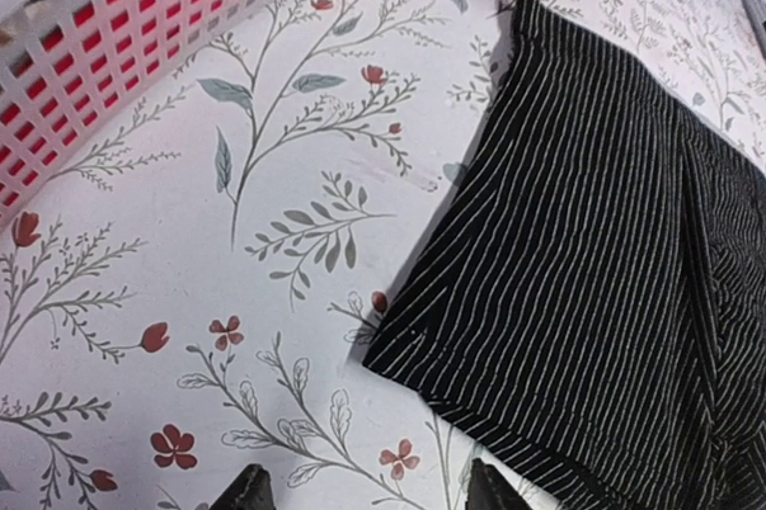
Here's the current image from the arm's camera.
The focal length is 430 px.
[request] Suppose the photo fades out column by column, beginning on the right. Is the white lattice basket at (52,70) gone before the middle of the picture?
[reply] No
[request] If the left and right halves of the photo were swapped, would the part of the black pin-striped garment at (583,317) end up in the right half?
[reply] No
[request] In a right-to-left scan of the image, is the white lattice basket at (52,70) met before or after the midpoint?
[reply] After
